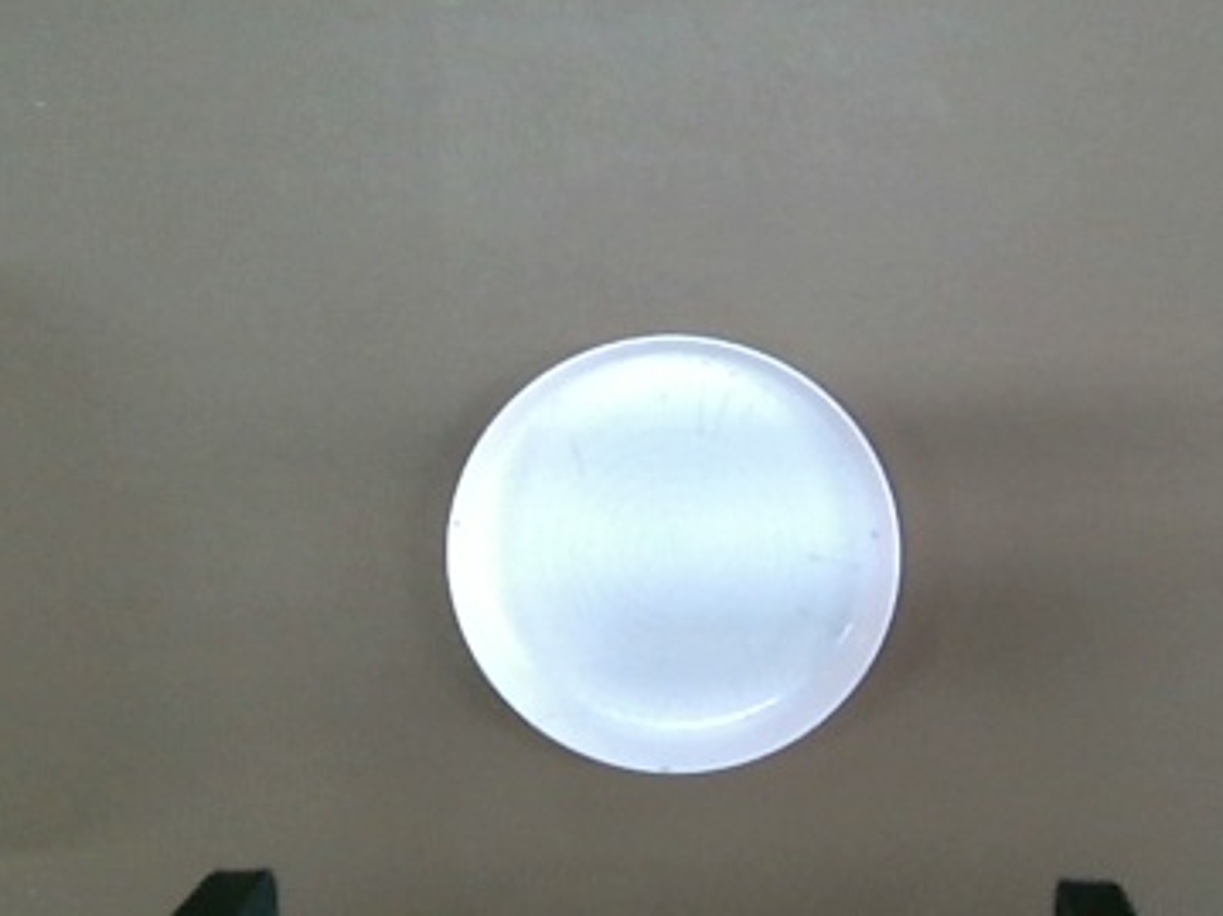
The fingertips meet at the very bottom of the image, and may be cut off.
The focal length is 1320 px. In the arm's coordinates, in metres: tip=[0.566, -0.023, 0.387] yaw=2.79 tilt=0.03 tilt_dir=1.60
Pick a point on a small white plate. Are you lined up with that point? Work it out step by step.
Small white plate: at (672, 519)
Spot straight below the gripper: (724, 446)
Gap right in the picture ≈ -0.022 m
Gap up in the picture ≈ -0.030 m
Picture right, in the arm's axes = (cos(yaw), sin(yaw)) = (cos(2.79), sin(2.79)) = (-0.939, 0.344)
Picture up, in the arm's axes = (-sin(yaw), cos(yaw)) = (-0.344, -0.939)
Move = gap right × picture right + gap up × picture up = -0.022 × (-0.939, 0.344) + (-0.030) × (-0.344, -0.939) = (0.031, 0.021) m
New position = tip + move = (0.566, -0.023) + (0.031, 0.021) = (0.597, -0.002) m
Distance to move = √(0.031² + 0.021²) = 0.037 m
Lined up (within 0.02 m)? 0.037 ≥ 0.02, so no
